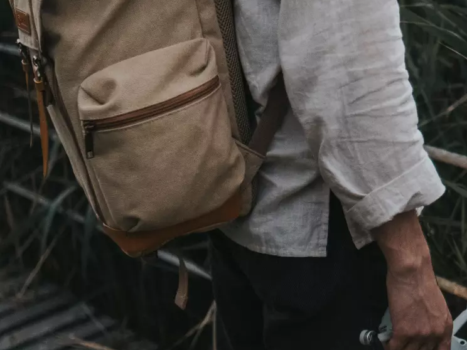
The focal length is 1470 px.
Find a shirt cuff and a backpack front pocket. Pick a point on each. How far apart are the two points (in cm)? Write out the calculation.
Shirt cuff: at (398, 196), depth ≈ 197.5 cm
Backpack front pocket: at (159, 140), depth ≈ 198.0 cm
Difference across the image ≈ 33.1 cm
Depth difference = 198.0 − 197.5 = 0.5 cm
Straight-line distance = √(difference across the image² + depth difference²) = √(33.1² + 0.5²) = 33.1 cm
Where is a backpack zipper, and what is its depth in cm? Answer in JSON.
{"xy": [143, 114], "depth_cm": 196.2}
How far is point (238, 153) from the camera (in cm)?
204.9
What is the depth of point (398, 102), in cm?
195.4
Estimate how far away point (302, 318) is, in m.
2.119
